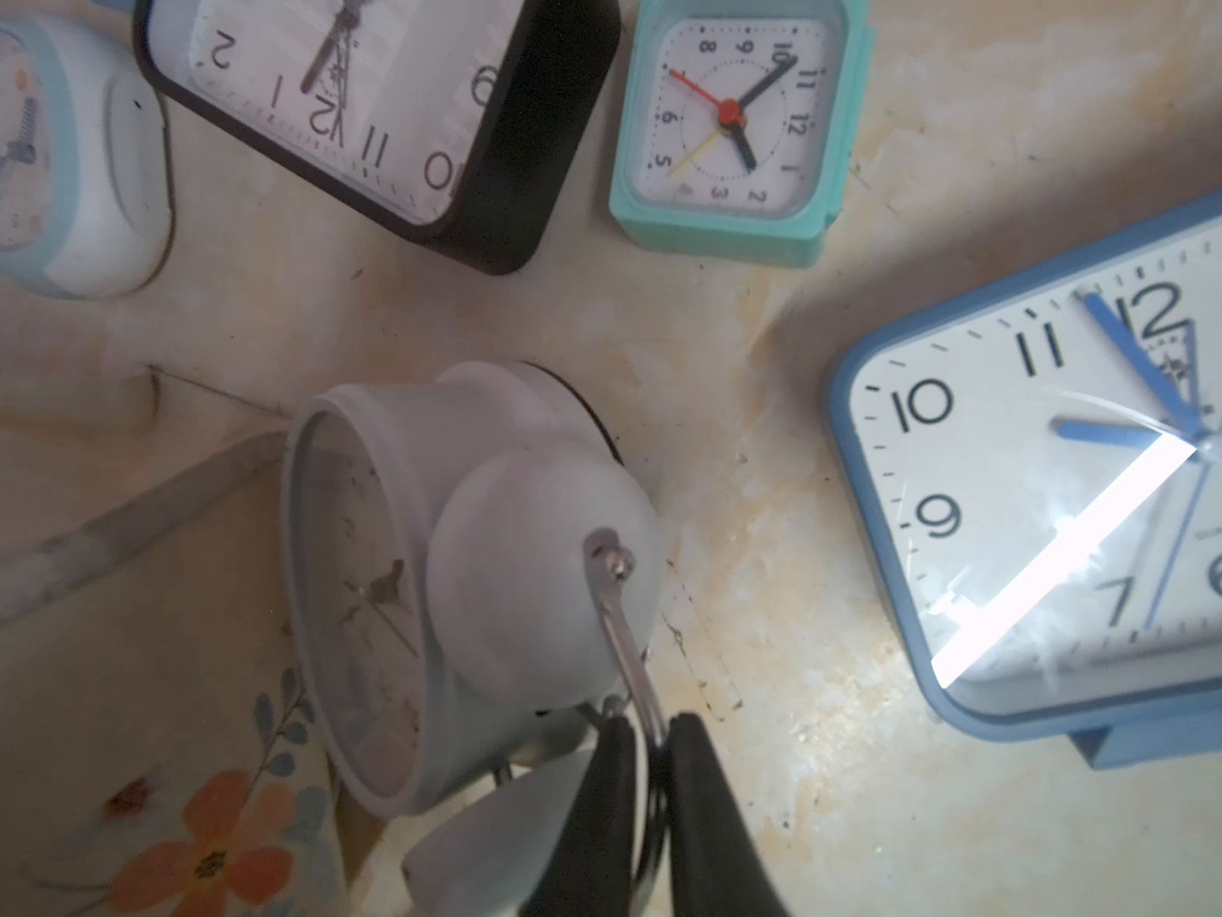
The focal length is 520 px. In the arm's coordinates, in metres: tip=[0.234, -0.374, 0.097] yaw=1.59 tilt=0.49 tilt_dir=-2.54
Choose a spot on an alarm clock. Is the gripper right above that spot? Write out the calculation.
Alarm clock: at (748, 78)
Where the gripper would land: (715, 591)
Gap right in the picture ≈ 0.013 m
Gap up in the picture ≈ 0.141 m
Picture right, in the arm's axes = (cos(yaw), sin(yaw)) = (cos(1.59), sin(1.59)) = (-0.019, 1.000)
Picture up, in the arm's axes = (-sin(yaw), cos(yaw)) = (-1.000, -0.019)
Move = gap right × picture right + gap up × picture up = 0.013 × (-0.019, 1.000) + 0.141 × (-1.000, -0.019) = (-0.141, 0.010) m
Goal = tip + move = (0.234, -0.374) + (-0.141, 0.010) = (0.093, -0.364) m
Length of the move = √((-0.141)² + 0.010²) = 0.141 m
Lined up (within 0.02 m)? 0.141 ≥ 0.02, so no
